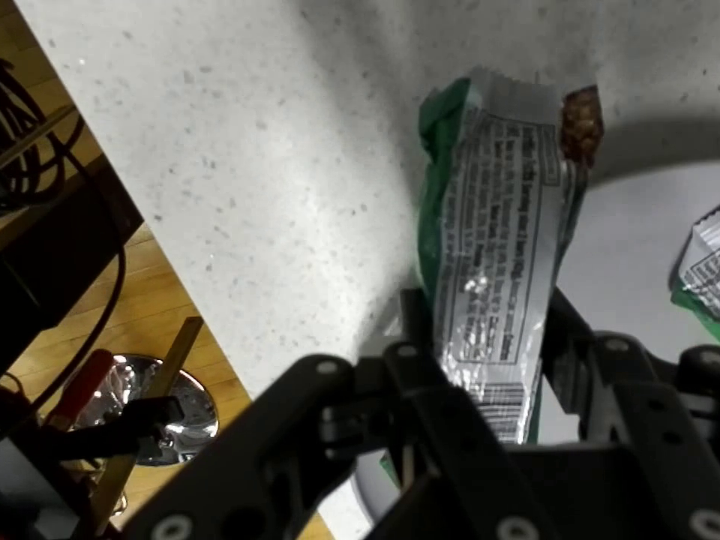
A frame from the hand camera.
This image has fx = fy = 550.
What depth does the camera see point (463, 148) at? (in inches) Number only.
5.3
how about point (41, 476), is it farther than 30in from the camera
no
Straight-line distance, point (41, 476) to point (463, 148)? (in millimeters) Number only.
340
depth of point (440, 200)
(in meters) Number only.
0.136
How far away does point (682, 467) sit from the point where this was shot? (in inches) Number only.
3.1
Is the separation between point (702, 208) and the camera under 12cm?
no
